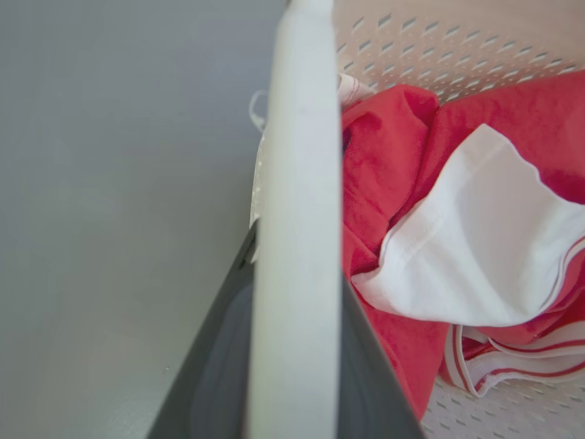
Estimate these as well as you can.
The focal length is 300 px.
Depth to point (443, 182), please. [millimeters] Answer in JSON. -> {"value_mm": 141}
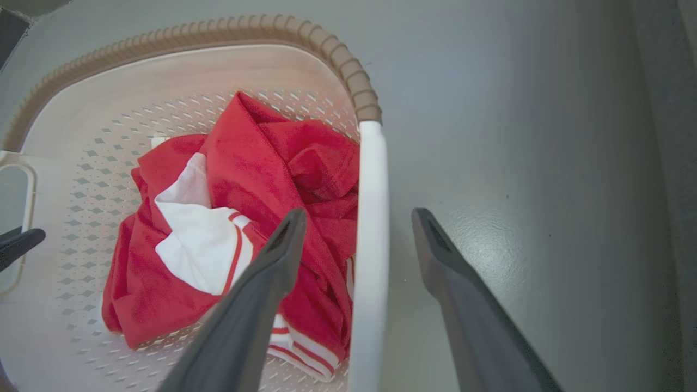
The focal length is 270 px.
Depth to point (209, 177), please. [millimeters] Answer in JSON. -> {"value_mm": 161}
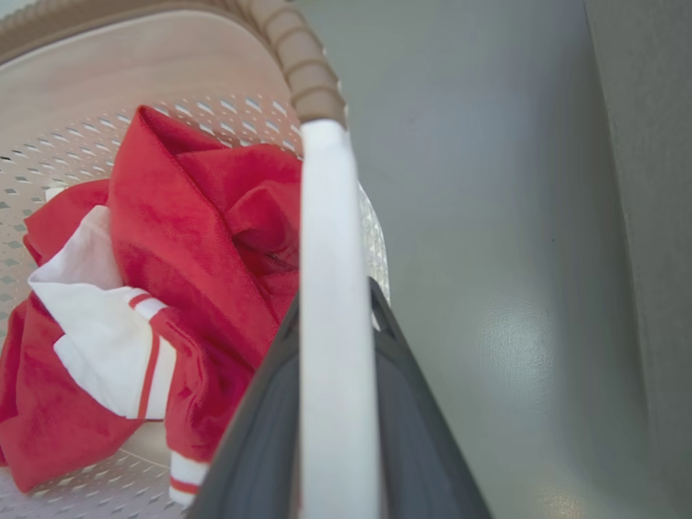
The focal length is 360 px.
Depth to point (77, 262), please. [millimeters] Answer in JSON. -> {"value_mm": 175}
